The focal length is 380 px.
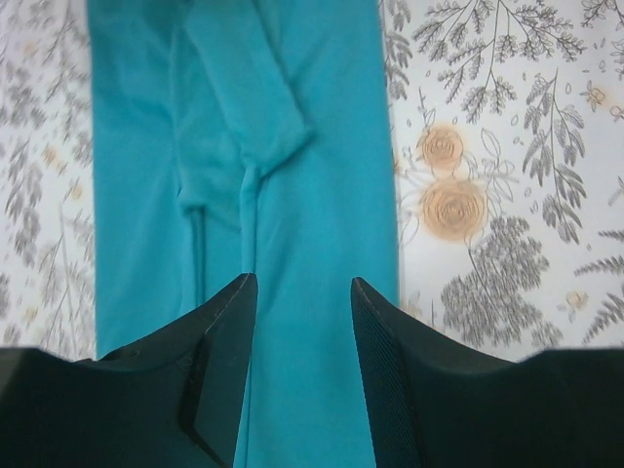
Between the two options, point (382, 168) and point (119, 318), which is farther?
point (119, 318)

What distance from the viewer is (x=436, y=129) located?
25.6 centimetres

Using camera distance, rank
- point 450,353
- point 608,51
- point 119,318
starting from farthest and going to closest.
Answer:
point 119,318 > point 608,51 > point 450,353

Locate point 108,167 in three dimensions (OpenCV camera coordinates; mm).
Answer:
(-153, -55, 297)

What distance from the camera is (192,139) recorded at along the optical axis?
0.287m

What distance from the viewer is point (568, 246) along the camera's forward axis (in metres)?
0.236

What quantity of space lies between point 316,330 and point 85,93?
0.877 feet

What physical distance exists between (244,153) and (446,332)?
18.1 cm

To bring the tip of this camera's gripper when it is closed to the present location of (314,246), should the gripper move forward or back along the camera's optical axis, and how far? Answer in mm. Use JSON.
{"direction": "forward", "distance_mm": 117}

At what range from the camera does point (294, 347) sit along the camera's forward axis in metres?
0.264

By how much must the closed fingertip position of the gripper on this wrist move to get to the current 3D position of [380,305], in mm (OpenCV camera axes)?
(23, 1, -42)

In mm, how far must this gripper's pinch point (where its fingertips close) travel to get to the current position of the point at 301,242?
119

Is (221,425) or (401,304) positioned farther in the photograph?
(401,304)

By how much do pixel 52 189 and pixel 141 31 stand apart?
0.147 m

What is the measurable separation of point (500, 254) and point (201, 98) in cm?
23.9

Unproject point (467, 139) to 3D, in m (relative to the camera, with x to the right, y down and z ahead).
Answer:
(0.108, -0.065, 0.251)

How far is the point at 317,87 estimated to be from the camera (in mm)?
270

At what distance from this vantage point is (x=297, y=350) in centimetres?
26.4

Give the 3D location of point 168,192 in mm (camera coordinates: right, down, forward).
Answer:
(-103, -34, 288)

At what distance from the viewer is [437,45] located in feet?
0.847

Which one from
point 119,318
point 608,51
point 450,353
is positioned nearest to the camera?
point 450,353

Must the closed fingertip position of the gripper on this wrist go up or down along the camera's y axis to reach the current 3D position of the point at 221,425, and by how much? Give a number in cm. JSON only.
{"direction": "down", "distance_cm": 2.8}

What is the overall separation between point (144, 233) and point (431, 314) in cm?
21.5

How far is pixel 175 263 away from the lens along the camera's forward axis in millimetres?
286

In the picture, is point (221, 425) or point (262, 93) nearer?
point (221, 425)

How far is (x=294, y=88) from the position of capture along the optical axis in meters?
0.273
